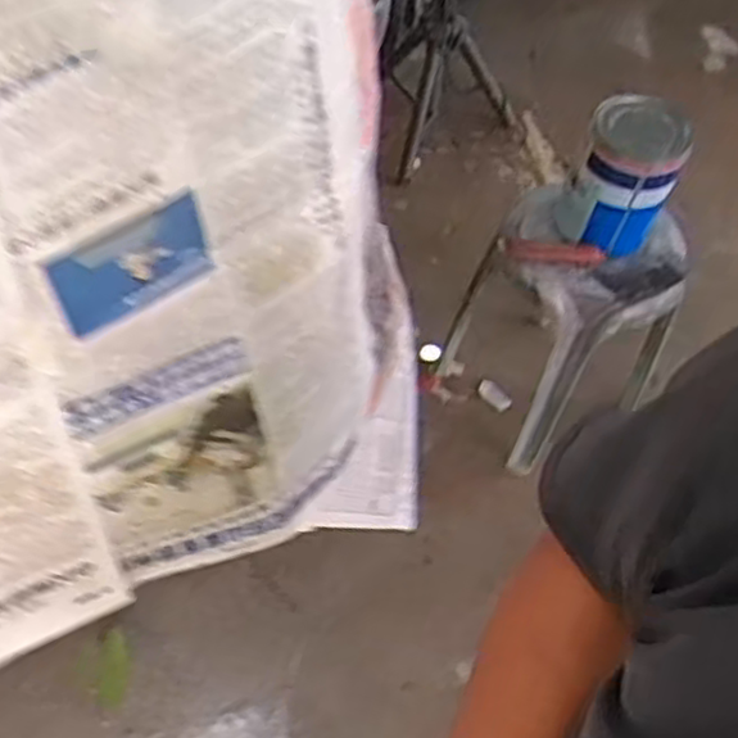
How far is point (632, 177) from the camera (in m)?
1.410
